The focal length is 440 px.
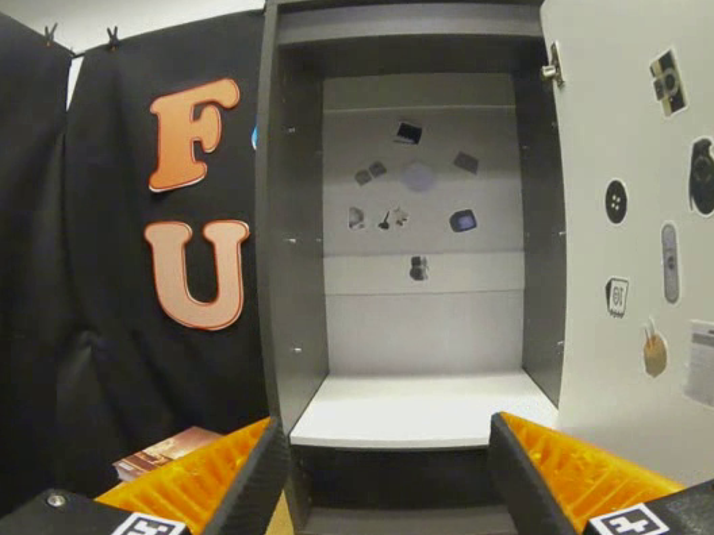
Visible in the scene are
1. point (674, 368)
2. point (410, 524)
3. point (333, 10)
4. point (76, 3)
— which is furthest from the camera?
point (76, 3)

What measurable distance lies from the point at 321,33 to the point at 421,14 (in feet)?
0.413

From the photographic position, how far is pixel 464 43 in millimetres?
499

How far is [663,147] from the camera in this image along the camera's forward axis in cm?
23.7

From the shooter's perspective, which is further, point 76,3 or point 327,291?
point 76,3

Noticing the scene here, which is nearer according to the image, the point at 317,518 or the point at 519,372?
the point at 317,518

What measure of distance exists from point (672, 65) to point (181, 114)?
3.468 feet

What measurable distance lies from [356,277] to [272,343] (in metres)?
0.299

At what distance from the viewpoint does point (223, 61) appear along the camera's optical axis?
96.1 cm

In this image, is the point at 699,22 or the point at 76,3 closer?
the point at 699,22

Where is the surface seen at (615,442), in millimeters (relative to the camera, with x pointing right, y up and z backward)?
(214, -176, -303)

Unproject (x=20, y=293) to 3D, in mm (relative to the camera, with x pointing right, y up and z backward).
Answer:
(-837, -92, -867)

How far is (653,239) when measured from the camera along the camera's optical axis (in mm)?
262

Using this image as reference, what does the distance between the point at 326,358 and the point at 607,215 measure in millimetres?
537

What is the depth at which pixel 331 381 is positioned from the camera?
0.711 metres

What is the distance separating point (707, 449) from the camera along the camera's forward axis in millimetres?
177

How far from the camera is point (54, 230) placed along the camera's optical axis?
98.4 centimetres

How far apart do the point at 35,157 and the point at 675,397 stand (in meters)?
1.357

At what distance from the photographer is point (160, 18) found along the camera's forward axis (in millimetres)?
1049

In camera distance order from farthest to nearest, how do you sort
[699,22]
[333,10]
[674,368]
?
[333,10], [674,368], [699,22]

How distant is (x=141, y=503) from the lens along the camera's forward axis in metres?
0.091

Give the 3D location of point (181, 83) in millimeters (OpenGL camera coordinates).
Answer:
(-462, 533, -987)

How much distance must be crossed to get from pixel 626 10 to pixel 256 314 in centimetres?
92.0
